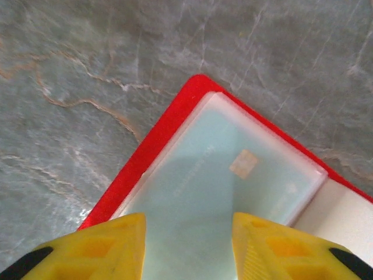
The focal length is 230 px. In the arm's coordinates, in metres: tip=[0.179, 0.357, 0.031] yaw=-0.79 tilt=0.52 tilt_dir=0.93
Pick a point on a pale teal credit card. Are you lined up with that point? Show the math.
Pale teal credit card: at (233, 169)
Going straight down, the gripper lands at: (190, 219)
Gap right in the picture ≈ 0.019 m
Gap up in the picture ≈ 0.022 m
Picture right, in the arm's axes = (cos(yaw), sin(yaw)) = (cos(-0.79), sin(-0.79)) = (0.704, -0.710)
Picture up, in the arm's axes = (-sin(yaw), cos(yaw)) = (0.710, 0.704)
Move = gap right · picture right + gap up · picture up = 0.019 · (0.704, -0.710) + 0.022 · (0.710, 0.704) = (0.029, 0.002) m
Goal = tip + move = (0.179, 0.357) + (0.029, 0.002) = (0.208, 0.359) m
Length of the move = √(0.029² + 0.002²) = 0.029 m
Lined up (within 0.02 m)? 0.029 ≥ 0.02, so no
